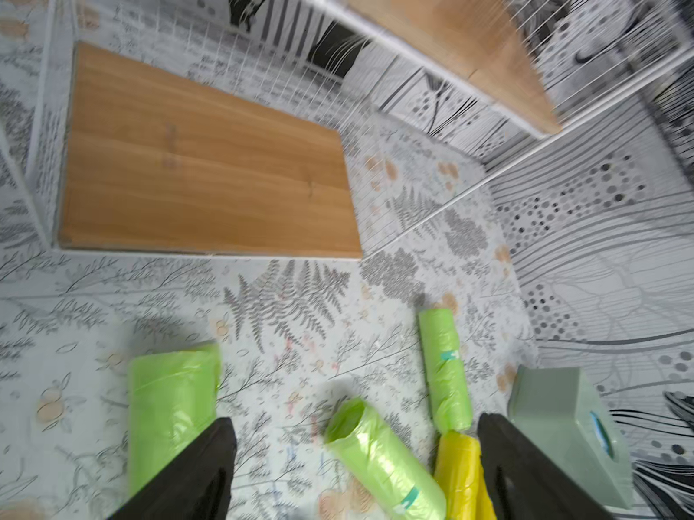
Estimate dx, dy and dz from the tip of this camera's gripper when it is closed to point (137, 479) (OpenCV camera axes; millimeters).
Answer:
(-135, 79, 93)

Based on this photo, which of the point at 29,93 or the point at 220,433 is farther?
the point at 29,93

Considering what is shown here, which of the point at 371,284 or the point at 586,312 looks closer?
the point at 371,284

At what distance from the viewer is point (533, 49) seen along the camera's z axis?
1.720ft

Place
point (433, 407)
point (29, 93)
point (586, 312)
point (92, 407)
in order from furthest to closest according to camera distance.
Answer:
point (586, 312), point (433, 407), point (29, 93), point (92, 407)

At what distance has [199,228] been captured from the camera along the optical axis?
0.930ft

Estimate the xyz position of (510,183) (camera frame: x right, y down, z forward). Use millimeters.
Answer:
(427, -186, 757)

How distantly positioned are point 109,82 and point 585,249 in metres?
0.83

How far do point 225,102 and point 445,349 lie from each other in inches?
15.52

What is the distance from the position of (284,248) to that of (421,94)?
0.44 meters

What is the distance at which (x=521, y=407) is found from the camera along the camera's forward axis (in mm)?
482

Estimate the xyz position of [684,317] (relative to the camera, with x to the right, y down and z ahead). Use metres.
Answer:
(0.596, 0.095, 0.501)

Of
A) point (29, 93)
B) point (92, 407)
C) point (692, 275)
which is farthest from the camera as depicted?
point (692, 275)

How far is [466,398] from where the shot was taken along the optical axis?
372 mm

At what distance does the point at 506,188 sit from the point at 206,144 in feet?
2.39

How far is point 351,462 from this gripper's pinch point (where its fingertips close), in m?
0.22

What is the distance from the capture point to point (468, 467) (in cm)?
33.2

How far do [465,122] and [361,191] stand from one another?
37.8 centimetres

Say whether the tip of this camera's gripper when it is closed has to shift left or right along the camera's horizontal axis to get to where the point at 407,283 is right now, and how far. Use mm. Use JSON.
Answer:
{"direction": "right", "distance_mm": 89}

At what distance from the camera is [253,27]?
424 millimetres

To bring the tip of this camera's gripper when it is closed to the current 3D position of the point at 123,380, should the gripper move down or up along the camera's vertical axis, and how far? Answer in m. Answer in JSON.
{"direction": "down", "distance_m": 0.035}

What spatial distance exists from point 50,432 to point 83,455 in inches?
0.98

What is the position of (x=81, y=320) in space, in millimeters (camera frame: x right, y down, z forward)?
(-199, 43, 225)

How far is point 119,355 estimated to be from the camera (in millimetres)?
231

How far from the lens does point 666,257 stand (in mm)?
523

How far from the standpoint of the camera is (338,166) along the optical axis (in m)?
0.42

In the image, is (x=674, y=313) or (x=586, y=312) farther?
(x=586, y=312)
